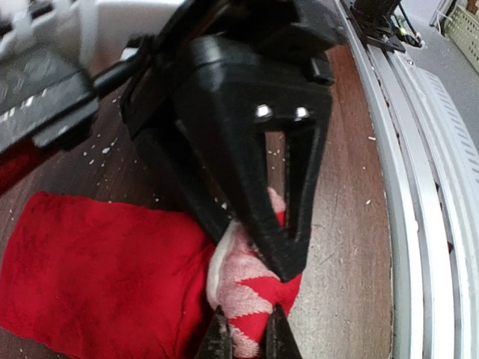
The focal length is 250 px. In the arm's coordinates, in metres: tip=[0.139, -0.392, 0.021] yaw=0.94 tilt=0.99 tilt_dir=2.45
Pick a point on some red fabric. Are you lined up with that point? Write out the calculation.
Red fabric: at (103, 280)
Going straight down, the gripper lands at: (246, 316)
Offset right in the image ~ -0.068 m
Offset up in the image ~ 0.010 m
Image right, in the arm's axes = (cos(yaw), sin(yaw)) = (cos(0.94), sin(0.94)) = (0.590, 0.808)
Image up, in the arm's axes = (-sin(yaw), cos(yaw)) = (-0.808, 0.590)
Move = offset right * image right + offset up * image up = -0.068 * (0.590, 0.808) + 0.010 * (-0.808, 0.590) = (-0.048, -0.049) m
Target = tip + move = (0.139, -0.392) + (-0.048, -0.049) = (0.091, -0.441) m
Distance to move = sqrt((-0.048)**2 + (-0.049)**2) = 0.069 m
Lined up (within 0.02 m)? 0.069 >= 0.02, so no
